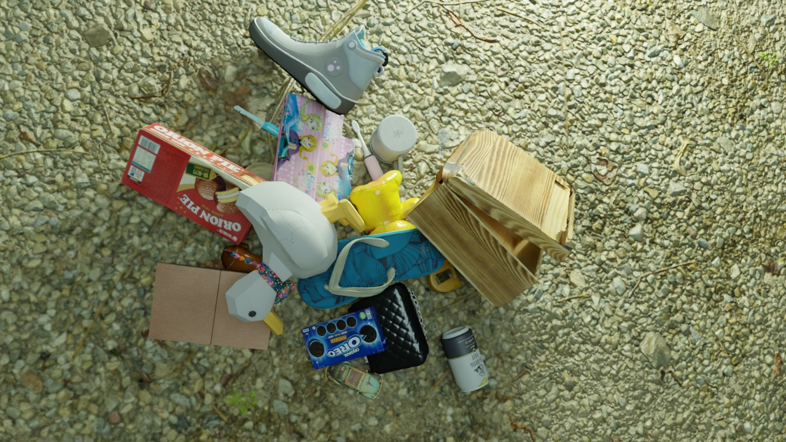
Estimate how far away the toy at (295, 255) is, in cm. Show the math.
Opposite edges: (262, 181), (262, 320)
Physical size parallel to the image plane ≈ 23.7 cm
Size in pixels = 320 - 181 = 139 px
Focal length ≈ 560 px
Distance = focal length · physical size / size in pixels = 560 · 23.7 / 139 = 95.5 cm
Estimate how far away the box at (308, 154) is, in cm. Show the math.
Opposite edges: (314, 100), (314, 200)
Physical size parallel to the image plane ≈ 19.1 cm
Size in pixels = 200 - 100 = 100 px
Distance = focal length · physical size / size in pixels = 560 · 19.1 / 100 = 107.0 cm
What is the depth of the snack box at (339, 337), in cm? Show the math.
Opposite edges: (307, 352), (382, 329)
Physical size parallel to the image plane ≈ 14.3 cm
Size in pixels = √((382 - 307)² + (352 - 329)²) = 78 px
Distance = focal length · physical size / size in pixels = 560 · 14.3 / 78 = 102.7 cm
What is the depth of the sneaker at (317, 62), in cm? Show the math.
Opposite edges: (255, 18), (354, 106)
Physical size parallel to the image plane ≈ 24.9 cm
Size in pixels = √((354 - 255)² + (106 - 18)²) = 132 px
Distance = focal length · physical size / size in pixels = 560 · 24.9 / 132 = 105.6 cm
